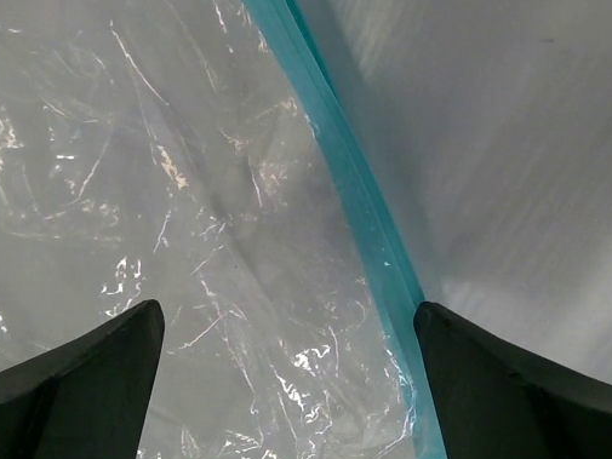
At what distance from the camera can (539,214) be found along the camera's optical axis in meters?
0.142

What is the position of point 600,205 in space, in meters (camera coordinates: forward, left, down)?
(0.135, -0.084, -0.007)

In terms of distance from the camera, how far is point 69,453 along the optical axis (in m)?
0.086

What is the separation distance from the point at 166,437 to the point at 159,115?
16.7 cm

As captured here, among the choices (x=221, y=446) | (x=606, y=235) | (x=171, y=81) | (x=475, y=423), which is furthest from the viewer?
(x=221, y=446)

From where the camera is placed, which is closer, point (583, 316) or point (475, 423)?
point (475, 423)

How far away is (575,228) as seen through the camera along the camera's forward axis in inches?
5.51

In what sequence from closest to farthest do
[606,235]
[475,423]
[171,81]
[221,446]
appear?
[475,423] → [606,235] → [171,81] → [221,446]

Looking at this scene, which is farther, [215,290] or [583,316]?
[215,290]

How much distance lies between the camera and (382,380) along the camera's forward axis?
0.183 metres

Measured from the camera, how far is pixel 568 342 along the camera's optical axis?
15.4cm

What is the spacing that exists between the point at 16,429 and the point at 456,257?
0.129 m

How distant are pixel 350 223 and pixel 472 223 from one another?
39 mm

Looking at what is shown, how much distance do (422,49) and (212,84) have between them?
0.228ft

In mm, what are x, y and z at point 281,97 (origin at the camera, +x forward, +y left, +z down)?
(155, 8, -43)

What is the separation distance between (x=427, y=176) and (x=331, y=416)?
0.110m

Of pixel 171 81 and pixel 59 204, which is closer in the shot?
pixel 171 81

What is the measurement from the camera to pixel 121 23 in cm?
16.5

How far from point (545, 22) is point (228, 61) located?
0.305 feet

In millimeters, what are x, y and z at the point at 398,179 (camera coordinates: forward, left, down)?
(153, -29, -16)

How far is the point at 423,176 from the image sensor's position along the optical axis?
0.490 ft

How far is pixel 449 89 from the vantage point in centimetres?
13.8

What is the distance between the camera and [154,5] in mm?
158
